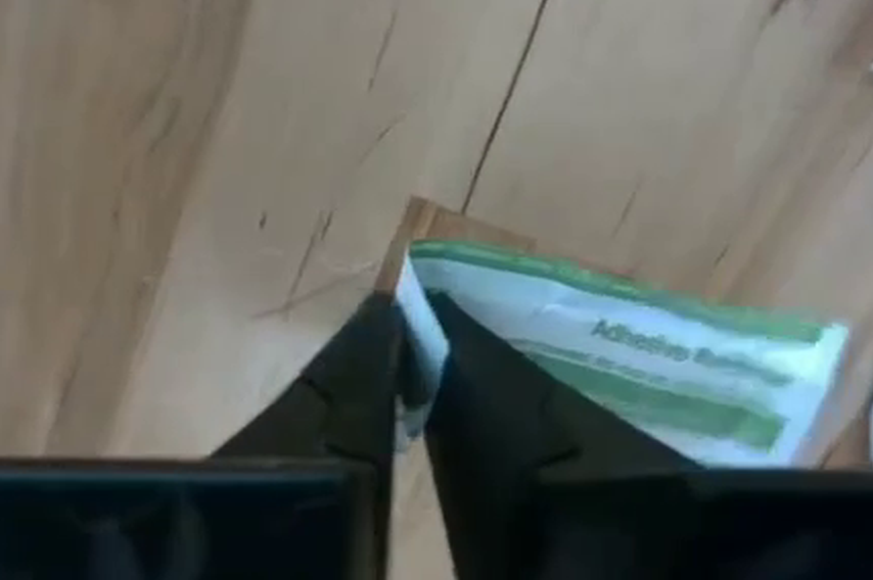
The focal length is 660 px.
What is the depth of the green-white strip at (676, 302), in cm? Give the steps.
True span ≈ 5.7 cm
Edge pixels: (415, 242), (820, 336)
Span in the image = √((820 − 415)² + (336 − 242)²) = 416 px
Distance from the camera = focal length × true span / span in the image = 660 × 5.7 / 416 = 9.0 cm
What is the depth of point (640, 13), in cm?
7.2
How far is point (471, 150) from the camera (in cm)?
7.8
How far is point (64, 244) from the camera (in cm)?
8.3
